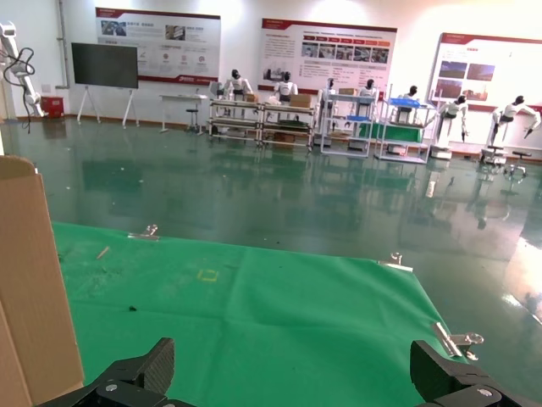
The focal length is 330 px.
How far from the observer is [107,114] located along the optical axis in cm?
572.6

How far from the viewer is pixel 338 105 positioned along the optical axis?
5.07m

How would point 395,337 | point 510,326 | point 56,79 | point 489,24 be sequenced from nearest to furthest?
1. point 395,337
2. point 510,326
3. point 489,24
4. point 56,79

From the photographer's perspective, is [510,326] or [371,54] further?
[371,54]

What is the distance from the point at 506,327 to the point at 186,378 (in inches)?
67.23

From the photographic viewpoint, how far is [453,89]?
194.11 inches

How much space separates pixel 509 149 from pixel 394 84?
6.646 feet

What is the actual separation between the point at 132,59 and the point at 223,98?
1573mm

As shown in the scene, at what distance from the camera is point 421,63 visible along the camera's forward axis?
4.91 m

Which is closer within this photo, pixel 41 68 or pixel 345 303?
pixel 345 303

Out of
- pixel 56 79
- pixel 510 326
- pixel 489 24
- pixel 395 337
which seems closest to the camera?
pixel 395 337

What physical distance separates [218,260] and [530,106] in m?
5.92

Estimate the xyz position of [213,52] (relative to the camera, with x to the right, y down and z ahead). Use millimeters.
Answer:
(-937, -2438, 5247)

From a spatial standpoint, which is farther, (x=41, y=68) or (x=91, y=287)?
(x=41, y=68)

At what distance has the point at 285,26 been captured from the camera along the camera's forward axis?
16.444ft

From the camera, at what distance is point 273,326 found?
537 mm

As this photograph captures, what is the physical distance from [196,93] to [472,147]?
450.5cm

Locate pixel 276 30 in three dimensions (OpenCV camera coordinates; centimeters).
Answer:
(5.7, -267.1, 504.7)

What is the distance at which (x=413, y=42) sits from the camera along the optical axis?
484.0cm

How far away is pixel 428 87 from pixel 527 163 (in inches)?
76.76

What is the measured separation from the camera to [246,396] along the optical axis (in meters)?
0.41

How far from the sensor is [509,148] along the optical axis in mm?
5016

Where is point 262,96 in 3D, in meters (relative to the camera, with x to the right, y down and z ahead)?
(-0.172, -1.762, 5.344)
